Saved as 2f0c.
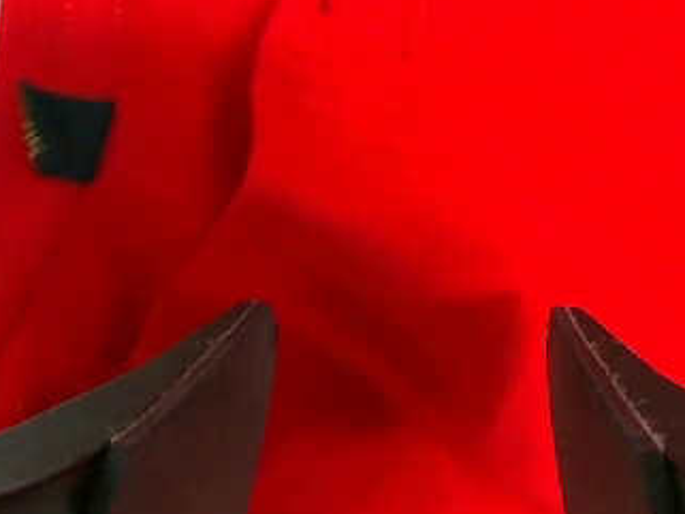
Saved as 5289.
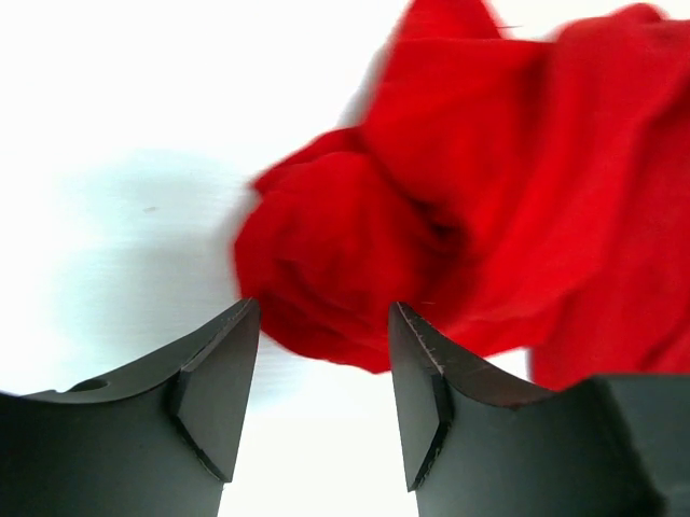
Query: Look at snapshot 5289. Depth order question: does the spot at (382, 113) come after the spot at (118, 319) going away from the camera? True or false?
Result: False
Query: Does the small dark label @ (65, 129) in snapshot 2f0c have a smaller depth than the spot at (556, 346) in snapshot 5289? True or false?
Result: True
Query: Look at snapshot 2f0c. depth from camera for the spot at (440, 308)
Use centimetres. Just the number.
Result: 17.9
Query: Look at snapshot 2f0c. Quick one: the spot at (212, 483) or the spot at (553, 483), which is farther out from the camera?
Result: spot at (553, 483)
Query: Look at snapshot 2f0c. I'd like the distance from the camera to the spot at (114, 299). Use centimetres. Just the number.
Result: 17.5
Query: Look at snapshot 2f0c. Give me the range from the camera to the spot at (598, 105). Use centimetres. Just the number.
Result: 18.0
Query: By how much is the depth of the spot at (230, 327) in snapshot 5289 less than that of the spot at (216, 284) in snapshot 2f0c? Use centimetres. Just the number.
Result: 6.2
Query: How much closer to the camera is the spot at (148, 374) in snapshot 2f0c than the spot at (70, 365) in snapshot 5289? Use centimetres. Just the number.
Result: 7.2
